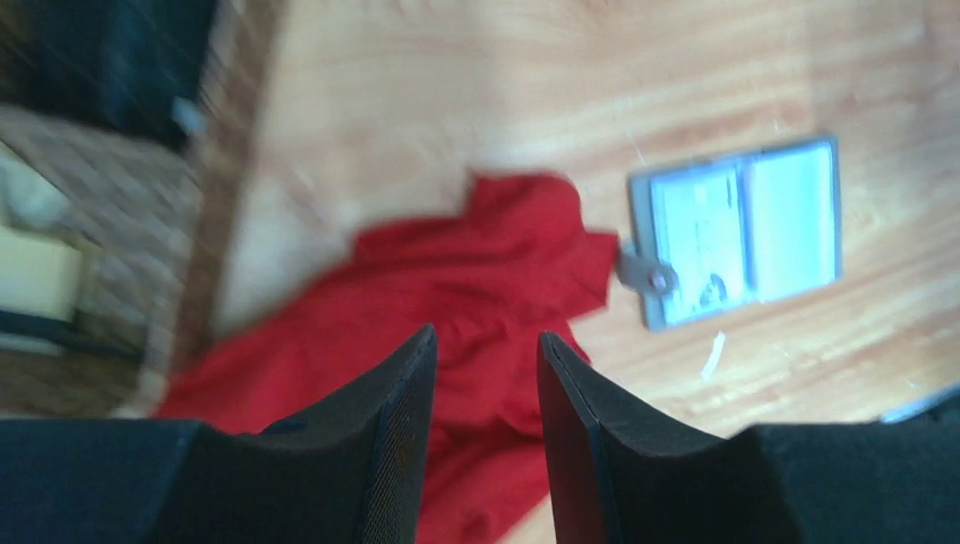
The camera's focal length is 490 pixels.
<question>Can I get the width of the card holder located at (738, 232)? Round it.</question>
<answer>10 cm</answer>
